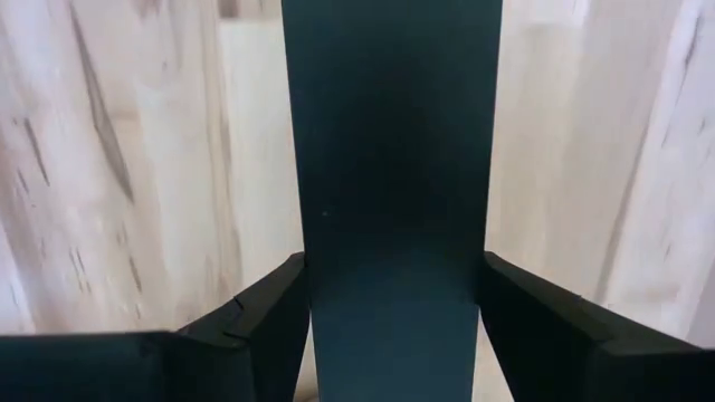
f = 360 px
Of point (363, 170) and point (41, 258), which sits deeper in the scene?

point (41, 258)

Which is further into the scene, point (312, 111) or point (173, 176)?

point (173, 176)

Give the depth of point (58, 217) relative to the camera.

18.4 centimetres

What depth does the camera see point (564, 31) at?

14.7 centimetres

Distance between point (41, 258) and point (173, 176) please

9.1 centimetres

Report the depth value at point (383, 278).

10.3 centimetres

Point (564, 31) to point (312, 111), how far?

12.0 centimetres

